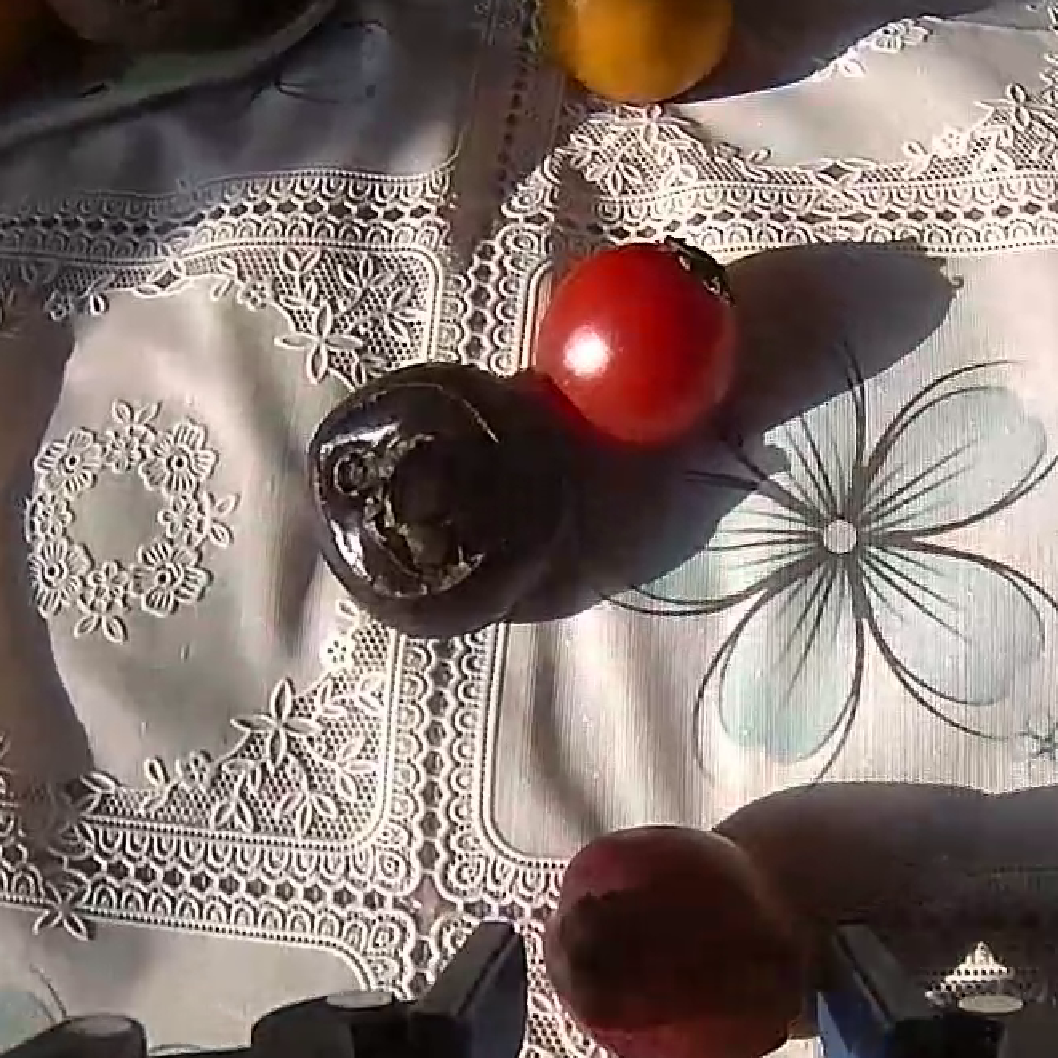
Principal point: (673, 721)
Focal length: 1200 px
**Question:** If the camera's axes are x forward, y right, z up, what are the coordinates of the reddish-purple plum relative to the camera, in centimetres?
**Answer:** 15.8, 0.0, -4.1

